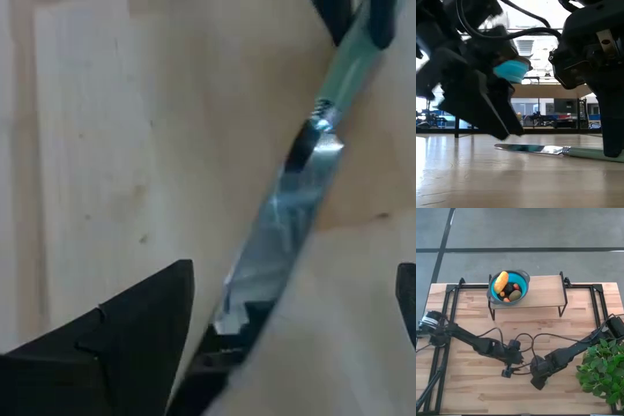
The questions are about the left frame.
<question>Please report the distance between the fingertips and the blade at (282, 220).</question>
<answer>around 3.0 centimetres</answer>
